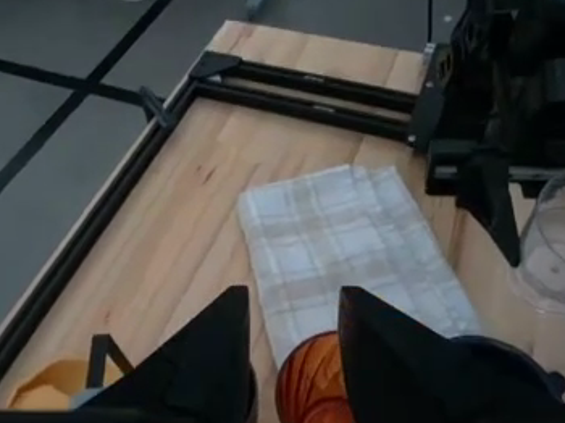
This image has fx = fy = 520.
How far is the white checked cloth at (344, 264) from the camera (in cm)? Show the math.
True span ~ 19.8 cm
Edge pixels: (259, 285), (436, 242)
Span in pixels = sqrt((436 - 259)**2 + (285 - 242)**2) = 182 px
Distance = focal length * true span / span in pixels = 520 * 19.8 / 182 = 56.6 cm
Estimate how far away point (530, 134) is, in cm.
39.0
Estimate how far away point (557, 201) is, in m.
0.340
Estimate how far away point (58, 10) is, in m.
2.555
